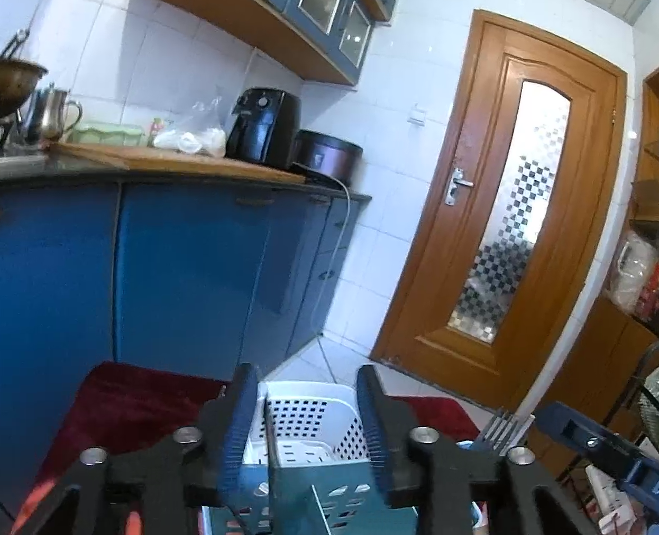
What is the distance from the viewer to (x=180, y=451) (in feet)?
0.206

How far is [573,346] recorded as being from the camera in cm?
120.9

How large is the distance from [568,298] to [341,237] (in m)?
1.175

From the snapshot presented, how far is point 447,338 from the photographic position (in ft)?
5.166

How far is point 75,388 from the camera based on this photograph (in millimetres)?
446

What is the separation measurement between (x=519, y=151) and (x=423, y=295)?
0.877 metres

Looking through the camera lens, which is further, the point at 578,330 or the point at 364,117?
the point at 364,117

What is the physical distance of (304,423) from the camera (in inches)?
13.30

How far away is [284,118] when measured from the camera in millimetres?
1075

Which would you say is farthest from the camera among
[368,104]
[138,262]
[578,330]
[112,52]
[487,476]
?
[368,104]

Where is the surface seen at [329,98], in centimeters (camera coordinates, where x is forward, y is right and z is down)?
(161.7, 1.0, -92.7)

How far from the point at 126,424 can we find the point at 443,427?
1.455ft

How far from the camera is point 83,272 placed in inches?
16.59

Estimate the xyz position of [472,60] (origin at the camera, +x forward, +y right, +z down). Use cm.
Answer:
(130.3, 73.5, -105.7)

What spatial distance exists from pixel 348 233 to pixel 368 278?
26.9cm

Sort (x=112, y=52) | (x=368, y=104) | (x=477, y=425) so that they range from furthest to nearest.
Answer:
(x=368, y=104) → (x=477, y=425) → (x=112, y=52)

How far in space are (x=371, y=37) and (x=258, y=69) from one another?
73.0 cm

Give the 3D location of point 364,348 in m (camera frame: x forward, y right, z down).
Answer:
(1.761, 0.194, 0.446)

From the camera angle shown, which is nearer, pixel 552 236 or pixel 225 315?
pixel 225 315

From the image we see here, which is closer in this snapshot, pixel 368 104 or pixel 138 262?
pixel 138 262

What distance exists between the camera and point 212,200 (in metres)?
0.661

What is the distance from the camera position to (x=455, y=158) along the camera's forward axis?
1.437 meters

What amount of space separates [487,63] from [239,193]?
1441 millimetres
